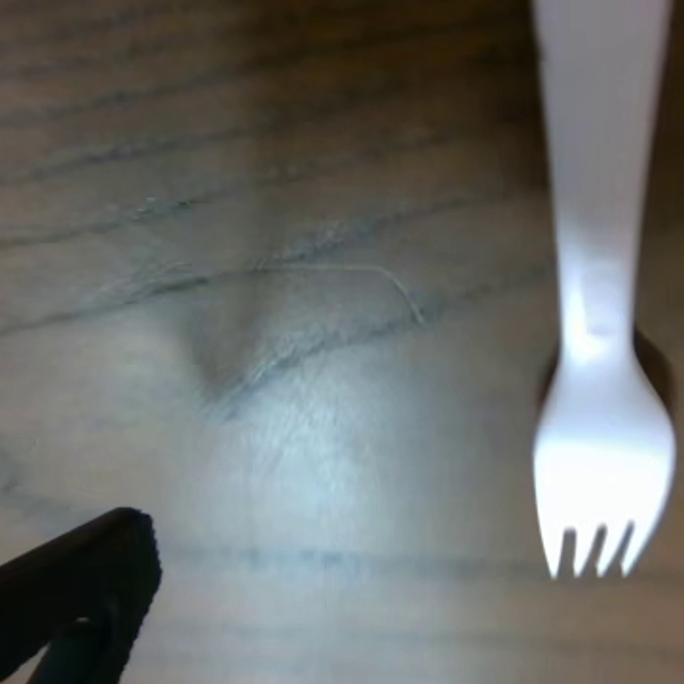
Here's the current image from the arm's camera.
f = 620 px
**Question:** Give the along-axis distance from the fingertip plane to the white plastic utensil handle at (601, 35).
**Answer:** 0.027 meters along the approach axis.

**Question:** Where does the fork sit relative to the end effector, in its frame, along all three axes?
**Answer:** 0.033 meters right, 0.007 meters up and 0.024 meters forward.

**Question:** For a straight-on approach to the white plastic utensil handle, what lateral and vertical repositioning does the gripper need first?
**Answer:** 0.025 meters right and 0.074 meters up, then it's aligned.

